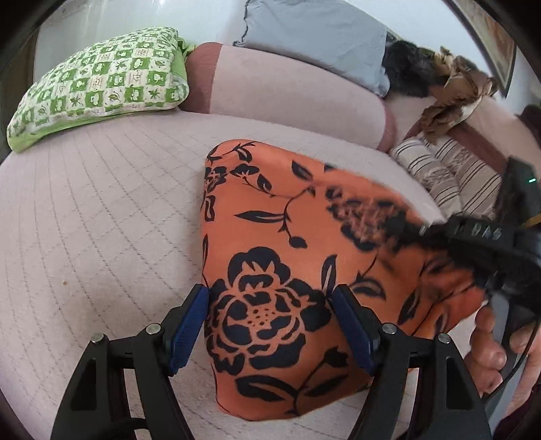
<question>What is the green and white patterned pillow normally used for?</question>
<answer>It is normally used to support the head or back while someone rests.</answer>
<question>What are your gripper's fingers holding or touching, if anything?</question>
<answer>Seemingly the floral-print cloth</answer>
<question>What depth would a depth sensor at the camera report for the pink bolster seen at 287,88 (inches)? Number only.</question>
<answer>19.5</answer>
<question>For the log: distance between the pale quilted bed seen at 101,220 and the pink bolster seen at 287,88 (inches)? Number only.</question>
<answer>22.4</answer>
<question>Using depth, how far is pixel 279,393 from pixel 274,255 (inches)? Number only.</question>
<answer>3.3</answer>
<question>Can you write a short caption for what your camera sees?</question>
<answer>An orange cloth with a black floral print is handled above a pale quilted seat with cushions around it.</answer>
<question>Give me the depth of the pale quilted bed seen at 101,220. Measure in inches. Number only.</question>
<answer>6.9</answer>
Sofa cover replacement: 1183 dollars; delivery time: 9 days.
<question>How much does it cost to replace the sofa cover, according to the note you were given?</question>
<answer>Replacing the sofa cover costs 1183 dollars.</answer>
